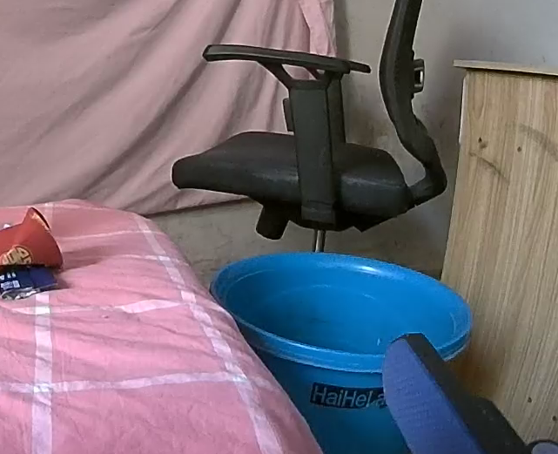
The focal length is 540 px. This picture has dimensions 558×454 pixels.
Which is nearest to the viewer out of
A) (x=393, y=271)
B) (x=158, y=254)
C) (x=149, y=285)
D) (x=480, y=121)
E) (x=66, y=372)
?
(x=66, y=372)

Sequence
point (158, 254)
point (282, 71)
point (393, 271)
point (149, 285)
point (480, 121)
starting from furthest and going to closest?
point (480, 121)
point (282, 71)
point (393, 271)
point (158, 254)
point (149, 285)

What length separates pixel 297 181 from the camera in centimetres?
86.5

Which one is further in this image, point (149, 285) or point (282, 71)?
point (282, 71)

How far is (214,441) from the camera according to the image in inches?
9.14

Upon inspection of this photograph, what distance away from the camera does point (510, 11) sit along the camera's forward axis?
174.7 cm

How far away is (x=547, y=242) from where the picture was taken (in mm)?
756

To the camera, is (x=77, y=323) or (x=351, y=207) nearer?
(x=77, y=323)

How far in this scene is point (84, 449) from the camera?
21.0 centimetres

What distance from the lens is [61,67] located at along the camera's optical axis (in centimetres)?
121.4

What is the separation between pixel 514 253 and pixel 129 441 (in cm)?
75.6

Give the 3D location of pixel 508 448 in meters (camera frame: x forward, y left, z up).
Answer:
(0.077, -0.039, -0.036)

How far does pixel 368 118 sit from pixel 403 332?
1117 mm

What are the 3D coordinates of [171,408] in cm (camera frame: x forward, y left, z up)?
(24.6, 4.9, -8.9)

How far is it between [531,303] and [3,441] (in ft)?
2.586

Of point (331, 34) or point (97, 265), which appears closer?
point (97, 265)

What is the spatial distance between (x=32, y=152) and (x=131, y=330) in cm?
108.9

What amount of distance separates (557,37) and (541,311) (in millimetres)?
1598

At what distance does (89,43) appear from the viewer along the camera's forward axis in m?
1.230

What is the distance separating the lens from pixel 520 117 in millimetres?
787

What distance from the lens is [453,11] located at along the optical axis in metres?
1.642

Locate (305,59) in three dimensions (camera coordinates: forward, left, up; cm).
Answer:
(76.4, -4.6, 24.3)

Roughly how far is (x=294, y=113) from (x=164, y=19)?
67.4 centimetres
